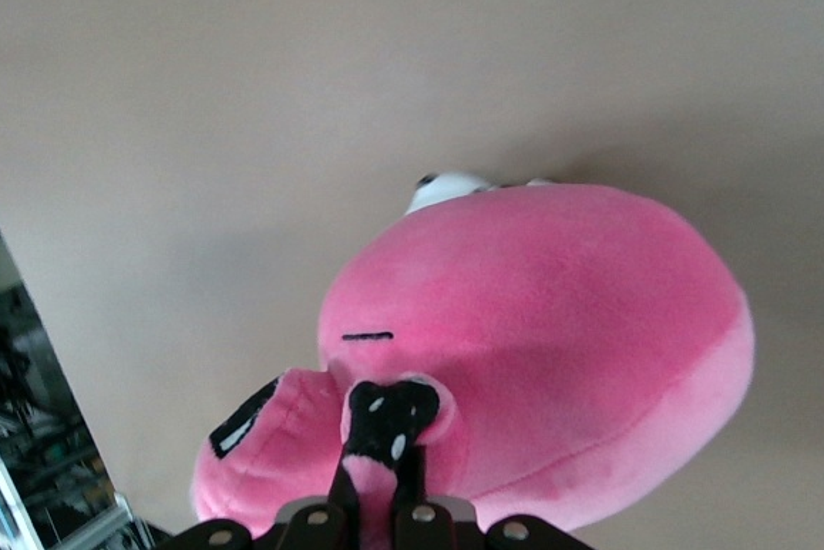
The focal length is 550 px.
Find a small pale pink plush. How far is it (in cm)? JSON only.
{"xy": [574, 325], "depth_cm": 17.4}
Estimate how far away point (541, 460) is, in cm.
15.8
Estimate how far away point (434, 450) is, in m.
0.15
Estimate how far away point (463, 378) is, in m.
0.17
